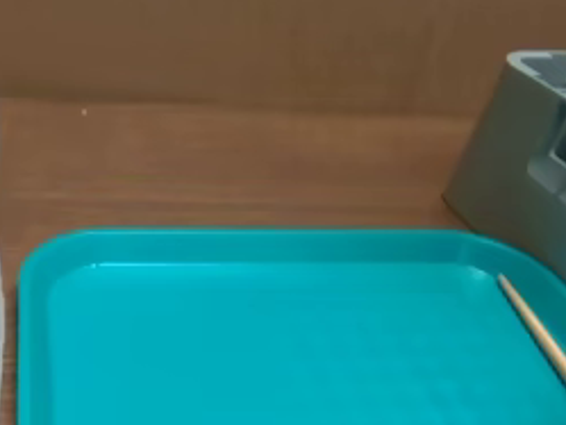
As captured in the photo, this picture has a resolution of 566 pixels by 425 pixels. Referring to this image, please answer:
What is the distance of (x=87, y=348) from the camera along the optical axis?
0.339m

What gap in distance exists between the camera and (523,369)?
398 mm

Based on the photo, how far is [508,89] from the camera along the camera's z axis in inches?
20.00

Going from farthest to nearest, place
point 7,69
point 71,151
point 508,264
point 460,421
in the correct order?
point 7,69
point 71,151
point 508,264
point 460,421

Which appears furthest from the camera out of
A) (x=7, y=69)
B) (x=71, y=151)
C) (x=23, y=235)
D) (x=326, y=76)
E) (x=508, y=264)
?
(x=326, y=76)

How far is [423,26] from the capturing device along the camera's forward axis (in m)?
0.647

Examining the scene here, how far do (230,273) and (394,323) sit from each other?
0.091m

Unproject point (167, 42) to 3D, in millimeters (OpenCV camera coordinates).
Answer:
(-94, -135, 595)

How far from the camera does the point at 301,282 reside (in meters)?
0.424

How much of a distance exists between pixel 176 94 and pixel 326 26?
130mm

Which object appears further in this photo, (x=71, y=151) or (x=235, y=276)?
(x=71, y=151)

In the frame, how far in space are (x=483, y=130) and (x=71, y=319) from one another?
1.007ft

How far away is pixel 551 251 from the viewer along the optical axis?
0.463 meters

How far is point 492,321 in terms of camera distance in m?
0.429

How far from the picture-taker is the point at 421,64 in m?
0.665

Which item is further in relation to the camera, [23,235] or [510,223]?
[510,223]

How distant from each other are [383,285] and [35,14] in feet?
1.093

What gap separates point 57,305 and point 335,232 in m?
0.171

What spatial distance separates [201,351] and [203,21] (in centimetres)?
32.3

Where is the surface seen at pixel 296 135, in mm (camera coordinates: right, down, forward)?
(8, -60, 607)

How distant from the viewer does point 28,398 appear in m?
0.289

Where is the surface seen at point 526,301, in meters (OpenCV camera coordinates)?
(0.134, 0.052, 0.450)
